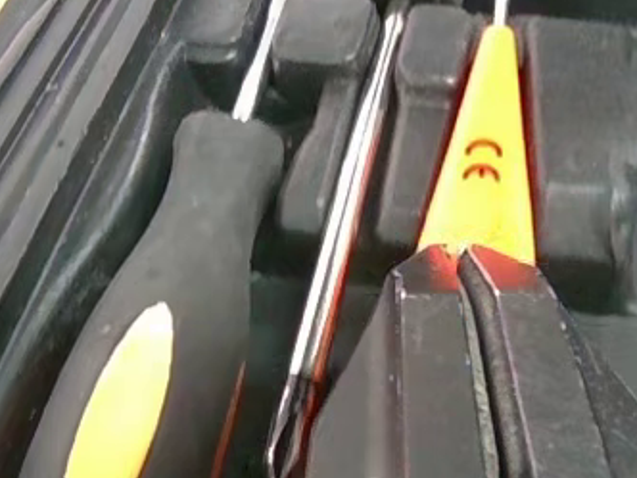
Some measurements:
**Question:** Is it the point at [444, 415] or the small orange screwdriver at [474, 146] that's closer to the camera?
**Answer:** point at [444, 415]

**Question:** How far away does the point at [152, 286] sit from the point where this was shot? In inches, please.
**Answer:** 4.0

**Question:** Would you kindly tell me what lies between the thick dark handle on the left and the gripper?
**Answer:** A shiny metal rod

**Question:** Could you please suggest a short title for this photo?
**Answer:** Gripper Above a Tool Case

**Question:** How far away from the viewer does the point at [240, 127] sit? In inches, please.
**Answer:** 4.8

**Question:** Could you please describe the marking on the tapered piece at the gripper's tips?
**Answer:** Small dark curved arcs

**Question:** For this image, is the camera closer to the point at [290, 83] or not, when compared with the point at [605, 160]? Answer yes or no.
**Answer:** no

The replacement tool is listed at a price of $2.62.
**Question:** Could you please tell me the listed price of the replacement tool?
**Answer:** The replacement tool is listed at $2.62.

